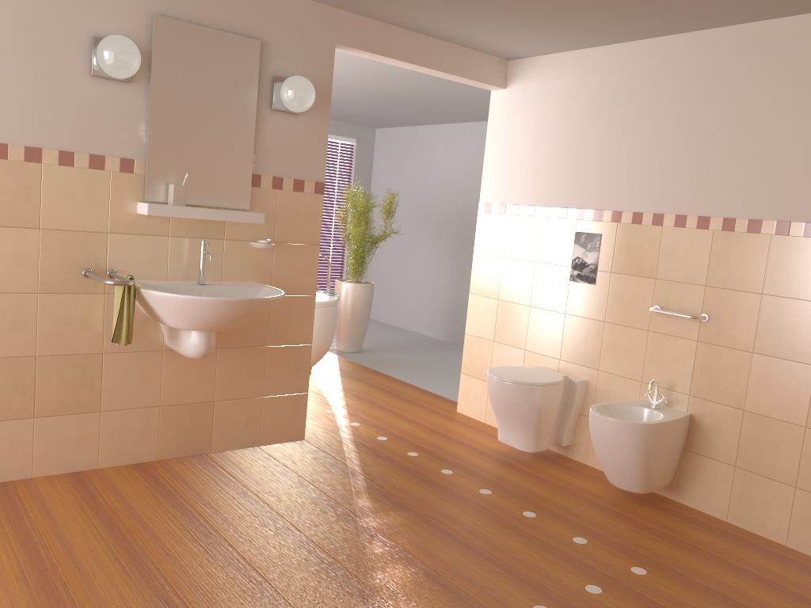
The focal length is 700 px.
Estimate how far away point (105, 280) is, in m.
2.90
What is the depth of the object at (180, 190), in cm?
313.2
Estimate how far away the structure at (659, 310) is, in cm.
340.9
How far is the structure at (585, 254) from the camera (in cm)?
387.5
